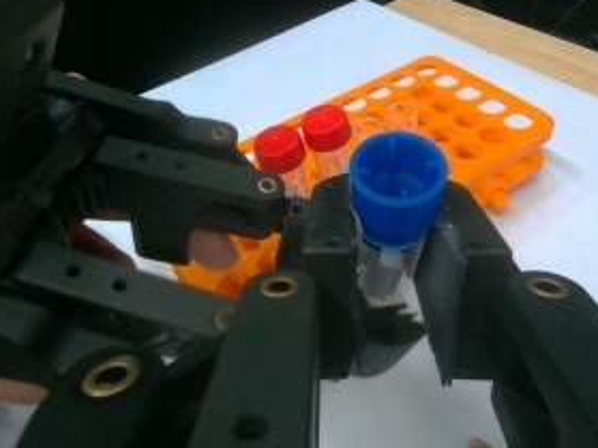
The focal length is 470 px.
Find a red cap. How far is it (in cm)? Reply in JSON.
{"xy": [326, 125], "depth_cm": 19.8}
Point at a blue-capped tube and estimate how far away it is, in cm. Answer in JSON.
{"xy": [399, 163], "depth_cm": 7.5}
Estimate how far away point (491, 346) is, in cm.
7.2
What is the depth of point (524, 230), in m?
0.295
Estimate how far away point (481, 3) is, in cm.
150.0
